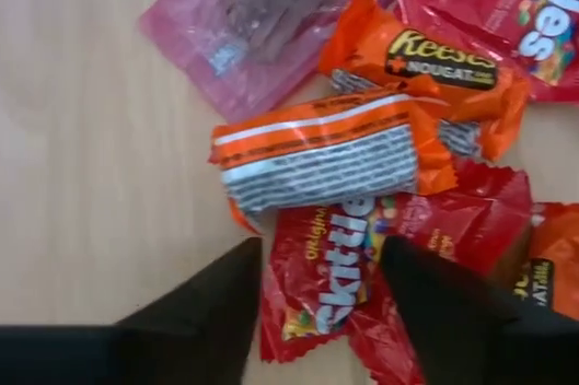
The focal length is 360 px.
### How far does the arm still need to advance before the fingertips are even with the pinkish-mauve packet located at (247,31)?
1.6 centimetres

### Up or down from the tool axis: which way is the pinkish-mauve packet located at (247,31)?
up

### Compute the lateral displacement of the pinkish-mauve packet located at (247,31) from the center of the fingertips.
2.5 centimetres to the left

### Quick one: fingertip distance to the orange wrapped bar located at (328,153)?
4.2 centimetres

